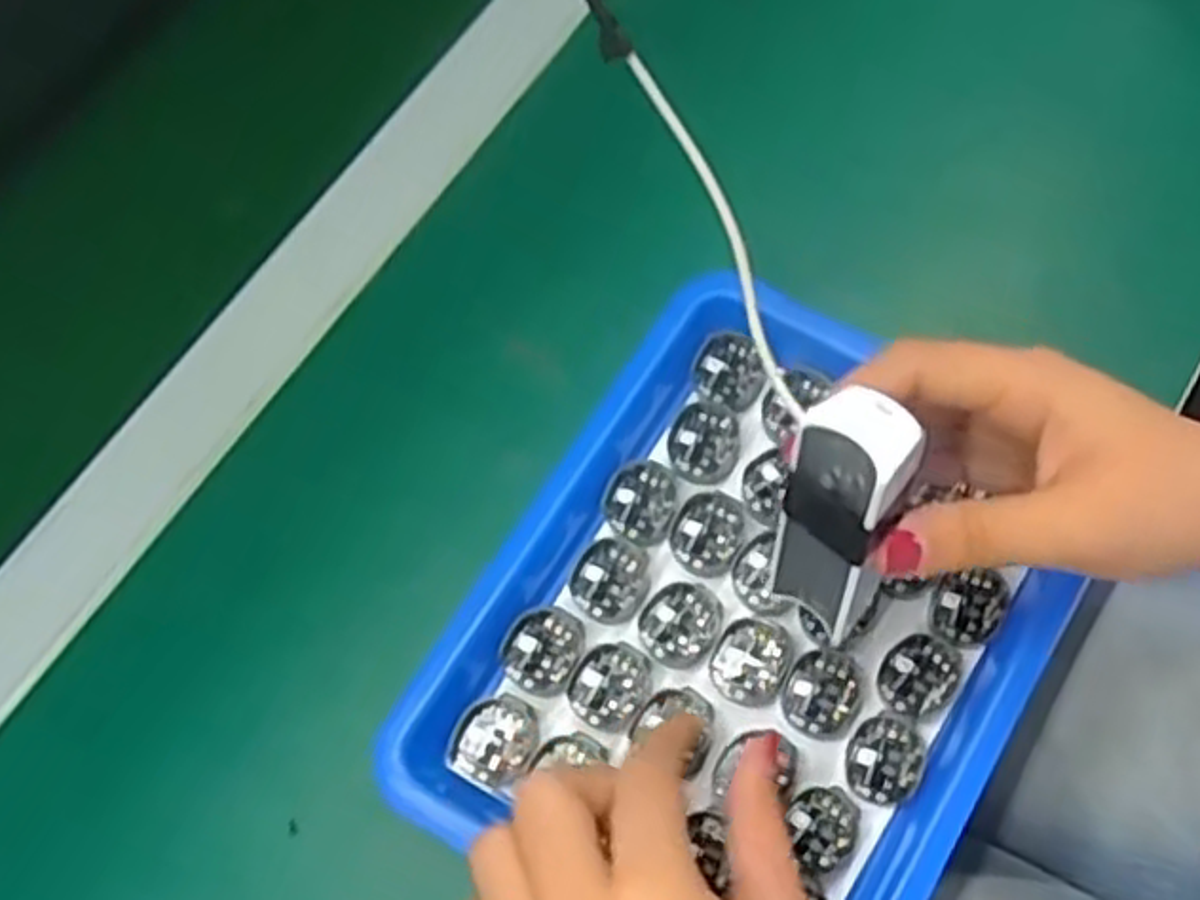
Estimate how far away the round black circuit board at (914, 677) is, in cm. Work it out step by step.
Edges: (938, 640), (900, 714)
Actual size ≈ 2.8 cm
Size in the image = √((938 − 900)² + (714 − 640)²) = 83 px
Focal length ≈ 1130 px
Depth = focal length × actual size ÷ size in the image = 1130 × 2.8 ÷ 83 = 38.1 cm
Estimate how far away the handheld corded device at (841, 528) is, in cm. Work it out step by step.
Edges: (878, 391), (802, 608)
Actual size ≈ 6.2 cm
Size in the image = √((878 − 802)² + (608 − 391)²) = 230 px
Depth = focal length × actual size ÷ size in the image = 1130 × 6.2 ÷ 230 = 30.5 cm
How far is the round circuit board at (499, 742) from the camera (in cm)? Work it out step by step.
Edges: (517, 698), (475, 782)
Actual size ≈ 3.1 cm
Size in the image = √((517 − 475)² + (782 − 698)²) = 94 px
Depth = focal length × actual size ÷ size in the image = 1130 × 3.1 ÷ 94 = 37.3 cm
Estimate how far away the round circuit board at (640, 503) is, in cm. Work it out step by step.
Edges: (644, 459), (644, 547)
Actual size ≈ 3.1 cm
Size in the image = 547 − 459 = 88 px
Depth = focal length × actual size ÷ size in the image = 1130 × 3.1 ÷ 88 = 39.8 cm
